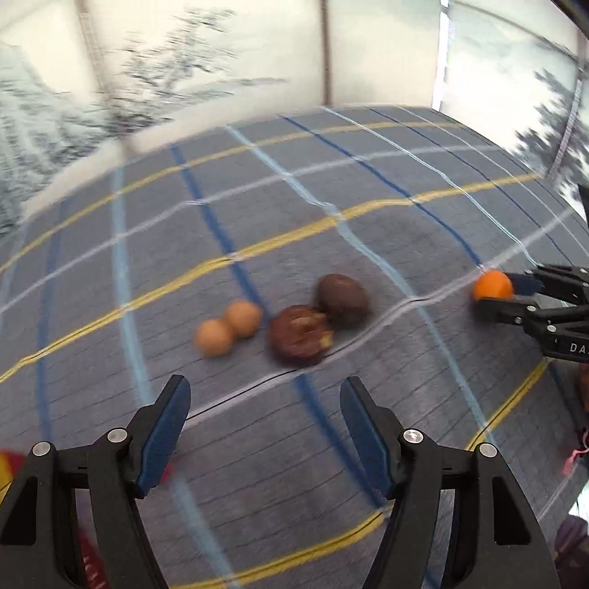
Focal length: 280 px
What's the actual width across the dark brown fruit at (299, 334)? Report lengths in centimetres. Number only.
4.0

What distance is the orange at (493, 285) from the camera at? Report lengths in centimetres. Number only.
16.1

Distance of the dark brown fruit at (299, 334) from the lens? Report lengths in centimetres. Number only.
16.6

